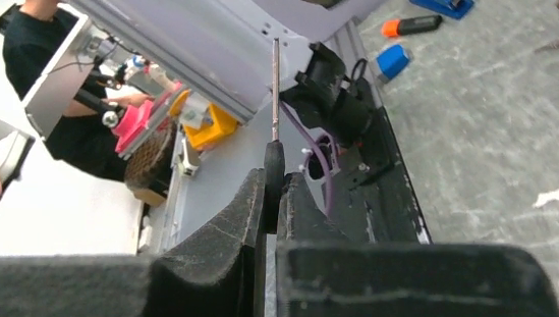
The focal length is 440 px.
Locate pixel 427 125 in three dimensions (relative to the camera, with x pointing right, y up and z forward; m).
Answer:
(0.184, 0.041, 0.542)

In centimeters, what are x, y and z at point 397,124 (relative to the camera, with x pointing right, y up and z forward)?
(15.9, 4.5, 58.5)

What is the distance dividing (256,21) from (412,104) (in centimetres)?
23.8

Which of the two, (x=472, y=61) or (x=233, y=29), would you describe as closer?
(x=233, y=29)

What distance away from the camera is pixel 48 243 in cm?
268.2

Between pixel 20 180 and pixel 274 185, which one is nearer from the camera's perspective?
pixel 274 185

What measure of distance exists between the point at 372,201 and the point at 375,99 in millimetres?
176

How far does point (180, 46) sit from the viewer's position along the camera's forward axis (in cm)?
84.1

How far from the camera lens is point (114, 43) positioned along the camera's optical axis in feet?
3.374

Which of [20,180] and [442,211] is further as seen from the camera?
[20,180]

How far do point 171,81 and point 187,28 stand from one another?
2.162ft

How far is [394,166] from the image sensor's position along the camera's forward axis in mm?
548

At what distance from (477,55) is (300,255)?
0.574 m

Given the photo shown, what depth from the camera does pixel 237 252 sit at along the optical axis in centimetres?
8.0

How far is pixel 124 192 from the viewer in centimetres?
339.0

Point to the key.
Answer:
[274,100]

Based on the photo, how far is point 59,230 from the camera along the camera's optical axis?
9.159 ft

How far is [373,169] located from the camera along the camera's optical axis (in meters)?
0.563
